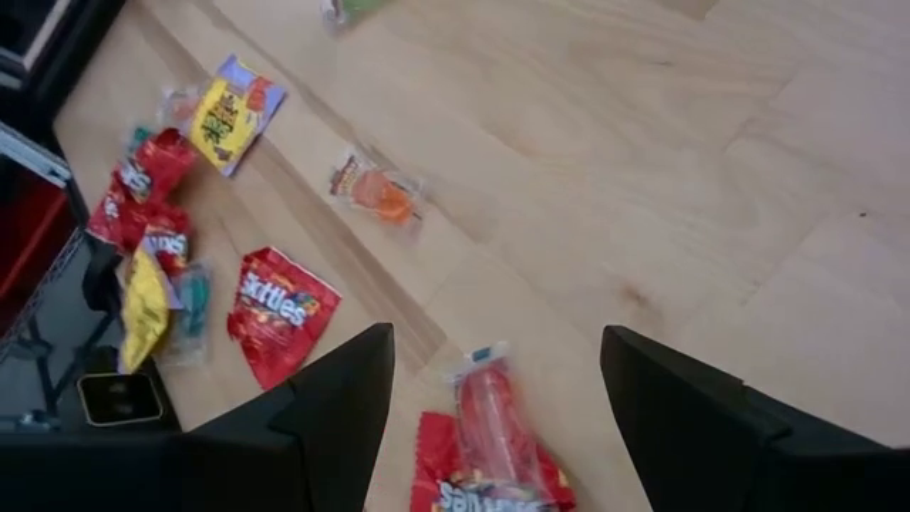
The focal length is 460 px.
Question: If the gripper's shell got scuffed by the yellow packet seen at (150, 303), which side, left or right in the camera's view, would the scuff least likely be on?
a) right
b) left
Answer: a)

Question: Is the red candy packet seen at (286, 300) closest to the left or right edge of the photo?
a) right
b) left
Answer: b)

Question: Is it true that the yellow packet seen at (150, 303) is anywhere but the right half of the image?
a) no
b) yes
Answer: b)

